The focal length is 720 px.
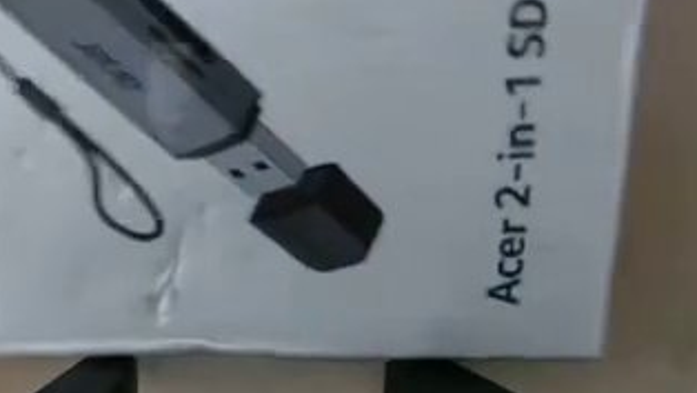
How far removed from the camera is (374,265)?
9.2cm

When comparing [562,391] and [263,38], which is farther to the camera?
[562,391]

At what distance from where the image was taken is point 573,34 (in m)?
0.090

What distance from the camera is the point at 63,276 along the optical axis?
0.087 meters

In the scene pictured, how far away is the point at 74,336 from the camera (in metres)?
0.088

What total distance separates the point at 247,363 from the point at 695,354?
0.071 m

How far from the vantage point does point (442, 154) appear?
0.091 metres

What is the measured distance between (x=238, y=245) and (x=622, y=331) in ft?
0.220

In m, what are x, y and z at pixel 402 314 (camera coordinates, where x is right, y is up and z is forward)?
(0.007, -0.015, 0.094)

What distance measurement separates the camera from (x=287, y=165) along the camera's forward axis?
89 millimetres

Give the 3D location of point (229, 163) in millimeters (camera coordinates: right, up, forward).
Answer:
(-15, 4, 88)

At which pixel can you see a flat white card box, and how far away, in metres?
[160, 92], 0.085 metres

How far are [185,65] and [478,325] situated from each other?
0.049 m

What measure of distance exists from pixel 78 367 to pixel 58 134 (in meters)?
0.030

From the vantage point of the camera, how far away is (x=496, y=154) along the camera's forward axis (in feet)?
0.301

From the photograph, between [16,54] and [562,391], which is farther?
[562,391]

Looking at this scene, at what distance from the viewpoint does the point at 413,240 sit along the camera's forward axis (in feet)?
0.303

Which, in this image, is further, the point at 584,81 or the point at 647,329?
the point at 647,329
